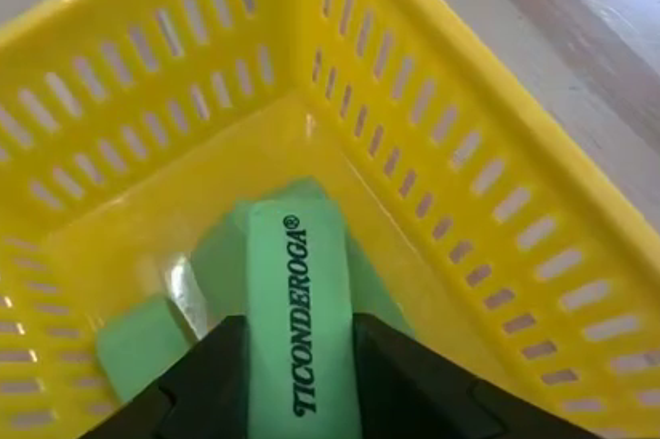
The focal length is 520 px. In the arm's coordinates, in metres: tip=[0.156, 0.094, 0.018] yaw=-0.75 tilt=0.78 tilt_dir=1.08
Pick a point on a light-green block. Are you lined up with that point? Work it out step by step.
Light-green block: pixel (298, 362)
Spot straight below the gripper: (307, 343)
Error right in the image ~ 0.000 m
Error up in the image ~ -0.006 m
Image right, in the arm's axes = (cos(yaw), sin(yaw)) = (cos(-0.75), sin(-0.75)) = (0.732, -0.682)
Image up, in the arm's axes = (-sin(yaw), cos(yaw)) = (0.682, 0.732)
Move = error right * image right + error up * image up = 0.000 * (0.732, -0.682) + (-0.006) * (0.682, 0.732) = (-0.004, -0.004) m
New position = tip + move = (0.156, 0.094) + (-0.004, -0.004) = (0.152, 0.090) m
Distance to move = sqrt((-0.004)**2 + (-0.004)**2) = 0.006 m
Lined up (within 0.02 m)? 0.006 < 0.02, so yes
